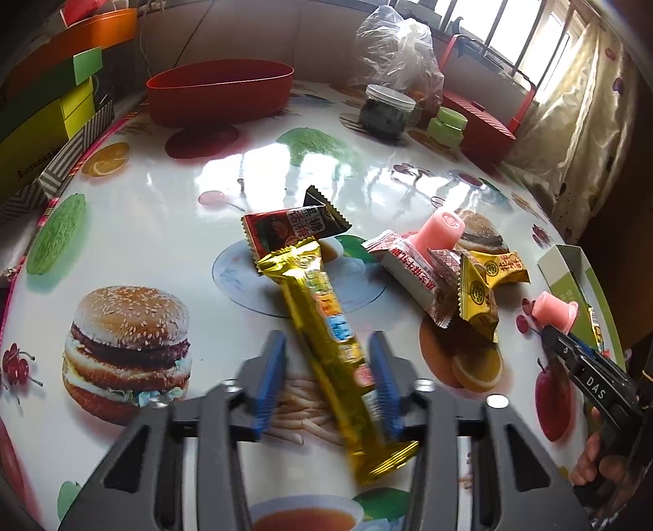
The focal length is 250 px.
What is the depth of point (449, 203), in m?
0.24
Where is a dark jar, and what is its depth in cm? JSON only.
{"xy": [386, 112], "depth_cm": 27.4}
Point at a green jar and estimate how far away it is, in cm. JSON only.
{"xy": [447, 125], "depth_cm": 30.5}
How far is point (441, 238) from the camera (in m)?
0.15
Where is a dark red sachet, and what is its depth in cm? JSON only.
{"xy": [291, 226], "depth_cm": 14.9}
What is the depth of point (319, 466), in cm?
9.8
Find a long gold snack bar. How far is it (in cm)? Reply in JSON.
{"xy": [326, 326], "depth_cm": 11.4}
